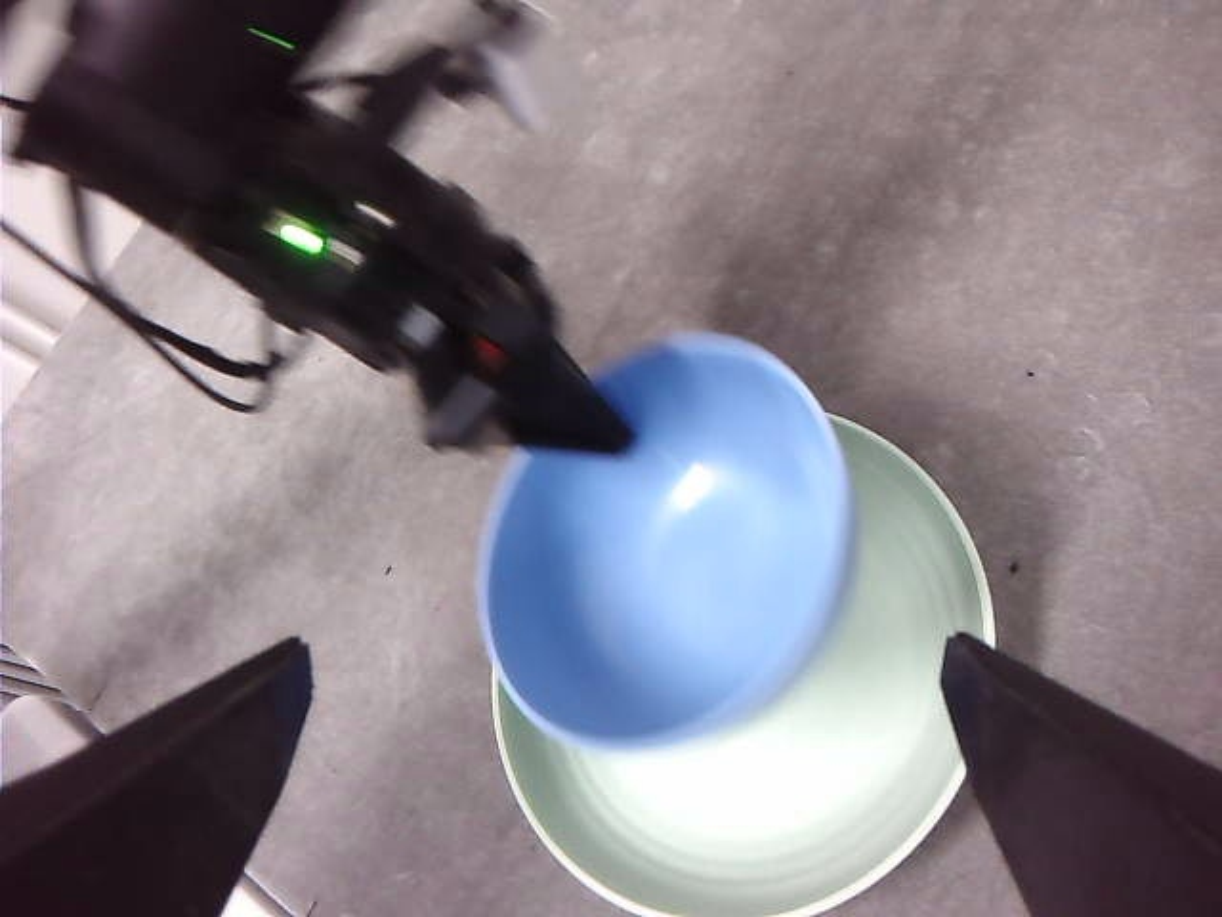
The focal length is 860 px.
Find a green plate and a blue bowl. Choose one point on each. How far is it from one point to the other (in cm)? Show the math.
Green plate: pixel (783, 812), depth ~ 31.3 cm
Blue bowl: pixel (663, 581), depth ~ 32.9 cm
Offset in the image plane ~ 9.2 cm
Depth offset = 32.9 - 31.3 = 1.6 cm
Distance = sqrt(offset in the image plane**2 + depth offset**2) = sqrt(9.2**2 + 1.6**2) = 9.3 cm
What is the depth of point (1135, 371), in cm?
32.9
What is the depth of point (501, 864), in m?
0.353
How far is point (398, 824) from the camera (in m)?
0.382
